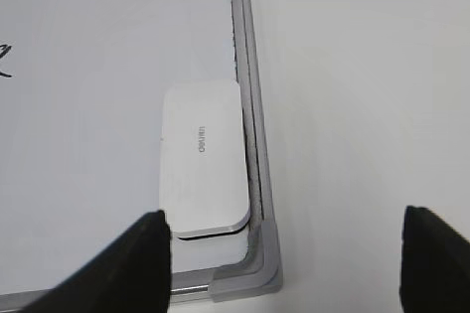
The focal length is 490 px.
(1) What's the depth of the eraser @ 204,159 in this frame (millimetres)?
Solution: 367 millimeters, roughly.
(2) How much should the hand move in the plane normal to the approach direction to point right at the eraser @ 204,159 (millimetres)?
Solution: Move the gripper 56 millimeters to the left and 92 millimeters down.
